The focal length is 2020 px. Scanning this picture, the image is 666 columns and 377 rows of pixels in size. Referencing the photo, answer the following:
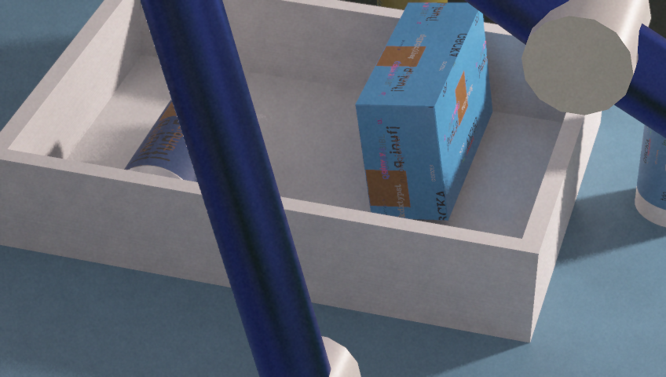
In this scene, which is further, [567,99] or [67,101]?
[67,101]

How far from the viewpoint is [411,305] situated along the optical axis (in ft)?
4.58

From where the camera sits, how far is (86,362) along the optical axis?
53.44 inches

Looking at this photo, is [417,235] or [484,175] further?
[484,175]

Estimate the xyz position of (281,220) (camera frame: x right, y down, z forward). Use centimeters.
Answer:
(-2.8, 1.7, 108.2)

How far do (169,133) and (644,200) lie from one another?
0.36 metres

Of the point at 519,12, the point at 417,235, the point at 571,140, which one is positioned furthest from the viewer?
the point at 571,140

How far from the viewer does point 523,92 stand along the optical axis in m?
1.62

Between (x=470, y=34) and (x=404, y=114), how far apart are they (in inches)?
4.71

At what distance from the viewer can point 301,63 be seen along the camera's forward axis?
1658 mm

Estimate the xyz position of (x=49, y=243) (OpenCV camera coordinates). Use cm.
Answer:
(-20.4, 4.0, 145.5)

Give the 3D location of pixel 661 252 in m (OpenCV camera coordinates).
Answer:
(0.241, 0.047, 1.479)

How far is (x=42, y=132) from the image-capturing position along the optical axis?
1.50 meters

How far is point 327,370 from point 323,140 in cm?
47.8

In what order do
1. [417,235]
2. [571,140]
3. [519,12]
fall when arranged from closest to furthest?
[519,12], [417,235], [571,140]

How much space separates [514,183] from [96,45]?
344mm

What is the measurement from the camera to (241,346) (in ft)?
4.51

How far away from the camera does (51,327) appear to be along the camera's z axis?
1389mm

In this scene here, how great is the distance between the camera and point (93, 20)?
159.6 cm

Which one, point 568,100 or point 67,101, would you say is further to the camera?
point 67,101

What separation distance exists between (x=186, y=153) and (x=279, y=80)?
0.752ft

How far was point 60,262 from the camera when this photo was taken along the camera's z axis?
1452mm

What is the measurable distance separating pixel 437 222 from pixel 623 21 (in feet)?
1.88
